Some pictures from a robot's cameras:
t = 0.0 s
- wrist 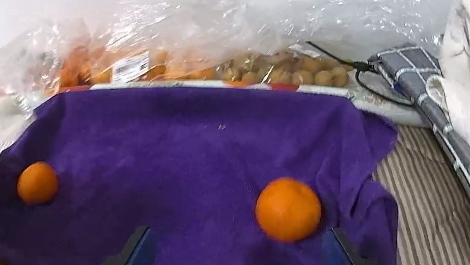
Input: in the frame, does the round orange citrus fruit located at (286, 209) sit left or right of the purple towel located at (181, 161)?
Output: Right
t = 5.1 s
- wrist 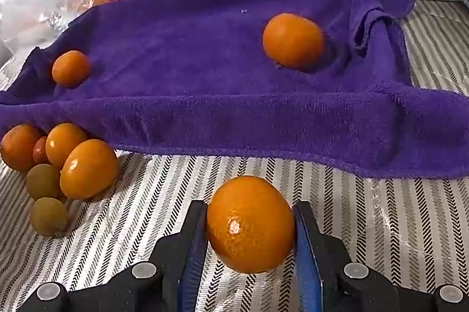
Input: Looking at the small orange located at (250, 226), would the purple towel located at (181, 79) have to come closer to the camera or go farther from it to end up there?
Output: Closer
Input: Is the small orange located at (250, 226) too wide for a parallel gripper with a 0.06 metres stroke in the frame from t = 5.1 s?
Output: No
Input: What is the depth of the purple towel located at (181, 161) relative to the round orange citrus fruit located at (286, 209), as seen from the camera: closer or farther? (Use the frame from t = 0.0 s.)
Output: Farther
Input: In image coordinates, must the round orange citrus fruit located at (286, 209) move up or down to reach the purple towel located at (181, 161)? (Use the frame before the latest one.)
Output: Up
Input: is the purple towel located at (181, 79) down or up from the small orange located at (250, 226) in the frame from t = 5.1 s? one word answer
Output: Up
